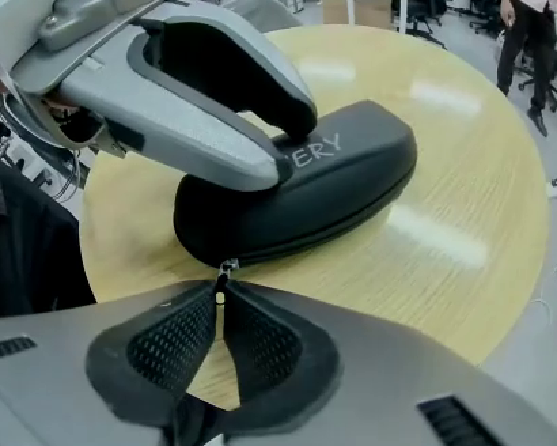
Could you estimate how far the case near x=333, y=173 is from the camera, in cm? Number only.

11.4

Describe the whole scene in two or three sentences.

A gripper with grey jaws and dark pads is at the bottom of the view, closed around the zipper pull of a black case on a round, light wood table. A second grey gripper reaches in from the upper left and is at the case. Behind the table are a person in dark trousers and some office chairs.

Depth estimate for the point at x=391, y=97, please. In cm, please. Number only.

20.2

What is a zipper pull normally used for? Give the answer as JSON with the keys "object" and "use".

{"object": "zipper pull", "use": "opening and closing a zipper"}

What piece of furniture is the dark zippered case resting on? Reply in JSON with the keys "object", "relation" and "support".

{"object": "dark zippered case", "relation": "on", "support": "round table"}

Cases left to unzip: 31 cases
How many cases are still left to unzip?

There are 31 cases left to unzip.

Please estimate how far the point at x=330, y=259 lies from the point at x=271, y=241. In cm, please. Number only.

4.6

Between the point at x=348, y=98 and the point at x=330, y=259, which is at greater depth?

point at x=348, y=98

